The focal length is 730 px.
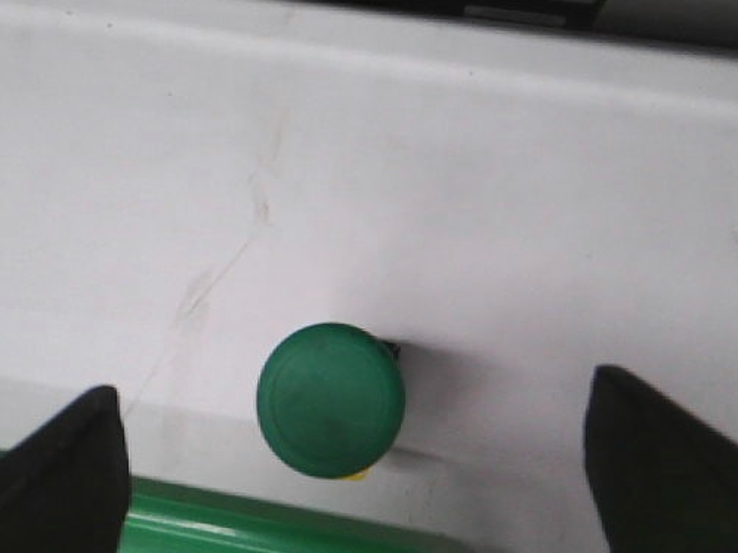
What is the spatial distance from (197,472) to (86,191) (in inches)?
4.45

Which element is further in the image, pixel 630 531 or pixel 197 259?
pixel 197 259

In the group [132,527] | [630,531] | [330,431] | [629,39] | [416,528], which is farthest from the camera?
[629,39]

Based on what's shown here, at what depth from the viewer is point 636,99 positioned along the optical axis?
27.3 cm

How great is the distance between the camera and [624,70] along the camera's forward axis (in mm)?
275

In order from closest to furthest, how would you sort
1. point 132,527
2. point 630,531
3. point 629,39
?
point 630,531
point 132,527
point 629,39

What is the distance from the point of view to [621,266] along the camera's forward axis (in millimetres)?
264

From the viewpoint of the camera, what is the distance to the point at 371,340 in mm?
189

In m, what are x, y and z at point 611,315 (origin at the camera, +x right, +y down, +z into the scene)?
(0.086, 0.014, 0.262)

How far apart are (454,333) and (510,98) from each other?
0.092m

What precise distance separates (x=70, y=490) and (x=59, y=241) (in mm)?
201

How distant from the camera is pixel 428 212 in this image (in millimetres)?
270

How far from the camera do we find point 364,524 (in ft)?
0.826

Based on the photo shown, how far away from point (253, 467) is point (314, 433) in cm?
8.0

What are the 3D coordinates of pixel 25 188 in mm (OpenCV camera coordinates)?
(-132, -34, 277)

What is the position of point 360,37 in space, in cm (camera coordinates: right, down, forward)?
(-0.3, -9.4, 28.1)

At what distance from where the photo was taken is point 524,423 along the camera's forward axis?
10.13 inches

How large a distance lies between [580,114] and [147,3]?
0.577ft

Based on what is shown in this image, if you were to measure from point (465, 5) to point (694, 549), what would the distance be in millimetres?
238

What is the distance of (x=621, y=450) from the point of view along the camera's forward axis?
103 millimetres

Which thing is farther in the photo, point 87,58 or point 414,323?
point 87,58

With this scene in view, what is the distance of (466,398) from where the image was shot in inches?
10.20

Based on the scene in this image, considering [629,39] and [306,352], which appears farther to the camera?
[629,39]
